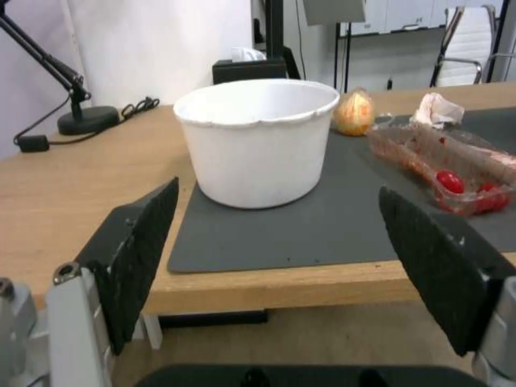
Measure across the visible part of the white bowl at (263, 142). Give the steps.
True size ≈ 17.9 cm
Opposite edges: (188, 149), (326, 138)
Apparent size = sqrt((326 - 188)^2 + (149 - 138)^2) = 138 px
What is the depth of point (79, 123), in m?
0.643
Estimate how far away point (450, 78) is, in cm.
211.5
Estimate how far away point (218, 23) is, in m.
0.780
